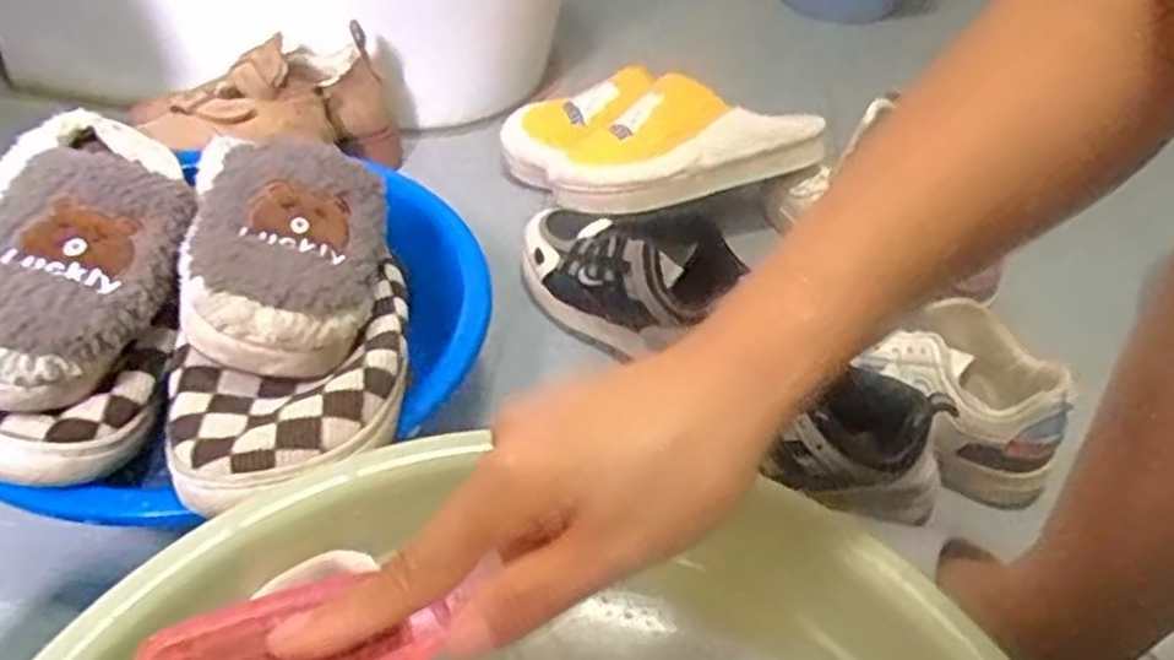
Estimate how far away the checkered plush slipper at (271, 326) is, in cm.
48.6
